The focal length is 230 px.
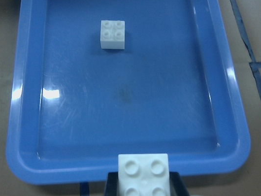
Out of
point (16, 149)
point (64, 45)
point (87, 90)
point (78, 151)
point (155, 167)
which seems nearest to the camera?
point (155, 167)

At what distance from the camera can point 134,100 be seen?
0.958ft

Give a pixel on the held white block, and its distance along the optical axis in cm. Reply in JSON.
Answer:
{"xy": [144, 180], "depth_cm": 13.9}

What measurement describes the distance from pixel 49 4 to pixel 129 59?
0.150 m

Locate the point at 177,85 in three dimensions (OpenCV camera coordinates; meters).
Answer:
(0.061, -0.017, 0.301)

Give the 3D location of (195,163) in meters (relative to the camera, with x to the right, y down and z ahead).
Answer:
(0.068, 0.068, 0.236)

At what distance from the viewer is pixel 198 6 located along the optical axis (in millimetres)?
334

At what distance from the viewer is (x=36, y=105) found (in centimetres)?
28.2

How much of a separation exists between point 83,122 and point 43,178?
8.0 centimetres

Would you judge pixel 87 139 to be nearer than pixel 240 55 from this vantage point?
Yes

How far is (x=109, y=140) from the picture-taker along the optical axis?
273mm

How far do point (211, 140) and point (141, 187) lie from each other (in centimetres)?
16.7

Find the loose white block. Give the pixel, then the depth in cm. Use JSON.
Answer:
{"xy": [112, 34], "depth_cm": 30.3}

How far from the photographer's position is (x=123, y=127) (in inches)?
11.01

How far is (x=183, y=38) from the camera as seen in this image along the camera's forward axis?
32.7cm

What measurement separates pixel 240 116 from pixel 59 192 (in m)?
0.219

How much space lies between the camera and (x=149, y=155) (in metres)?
0.144

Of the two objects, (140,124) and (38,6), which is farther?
(38,6)

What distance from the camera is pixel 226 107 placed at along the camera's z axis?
0.880 ft
